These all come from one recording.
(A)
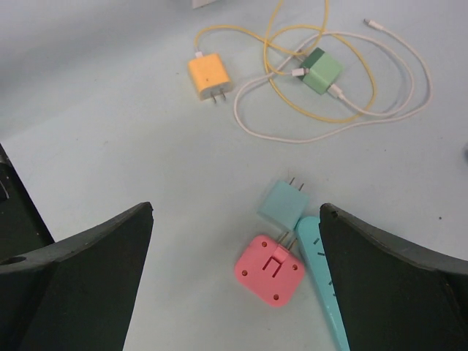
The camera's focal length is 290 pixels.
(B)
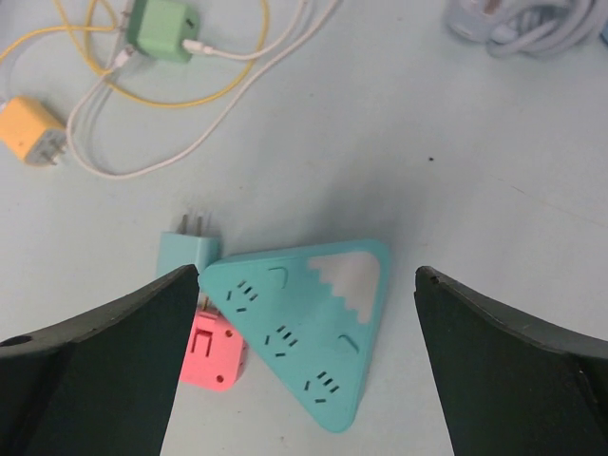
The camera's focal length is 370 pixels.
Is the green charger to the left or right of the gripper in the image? left
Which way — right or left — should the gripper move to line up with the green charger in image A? right
